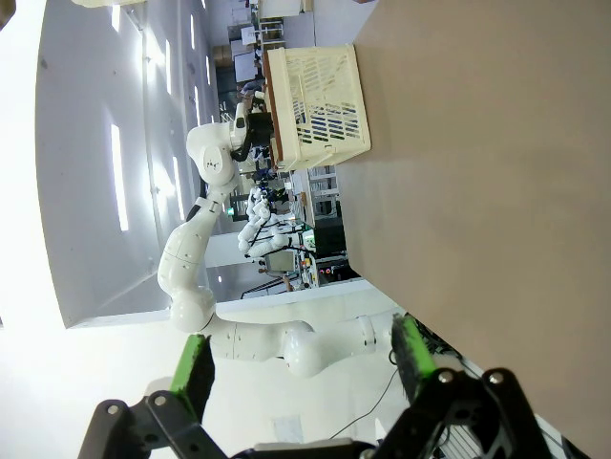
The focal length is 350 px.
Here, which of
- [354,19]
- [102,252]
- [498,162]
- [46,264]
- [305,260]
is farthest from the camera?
[305,260]

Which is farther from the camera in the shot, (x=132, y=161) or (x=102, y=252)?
(x=132, y=161)

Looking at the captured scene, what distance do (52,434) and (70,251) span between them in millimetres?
1601

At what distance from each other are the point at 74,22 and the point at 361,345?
3156 millimetres

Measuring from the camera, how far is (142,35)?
3663 mm

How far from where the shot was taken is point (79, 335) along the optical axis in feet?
6.007

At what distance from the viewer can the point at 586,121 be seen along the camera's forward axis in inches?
7.58

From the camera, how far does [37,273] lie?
5.763 feet

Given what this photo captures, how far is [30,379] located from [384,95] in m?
2.925

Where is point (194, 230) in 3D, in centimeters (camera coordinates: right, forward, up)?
(-30.0, 88.9, 1.2)

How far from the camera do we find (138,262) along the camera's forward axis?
129.26 inches

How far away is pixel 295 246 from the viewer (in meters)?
3.170

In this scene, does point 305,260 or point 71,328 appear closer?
point 71,328

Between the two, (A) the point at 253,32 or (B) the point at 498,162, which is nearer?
(B) the point at 498,162

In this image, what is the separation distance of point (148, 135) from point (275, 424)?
11.822 ft

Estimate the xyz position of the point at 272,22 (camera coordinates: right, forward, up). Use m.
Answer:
(-0.559, 5.005, 3.601)

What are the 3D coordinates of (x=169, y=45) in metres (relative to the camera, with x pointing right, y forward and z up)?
(-2.250, 4.736, 3.133)

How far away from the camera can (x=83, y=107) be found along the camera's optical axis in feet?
7.574

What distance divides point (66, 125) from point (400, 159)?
2.576 meters

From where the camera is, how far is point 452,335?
1.592 ft

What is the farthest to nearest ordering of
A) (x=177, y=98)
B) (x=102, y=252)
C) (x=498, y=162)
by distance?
(x=177, y=98)
(x=102, y=252)
(x=498, y=162)

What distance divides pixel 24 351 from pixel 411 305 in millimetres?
2671

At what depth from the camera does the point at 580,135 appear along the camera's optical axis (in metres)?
0.202
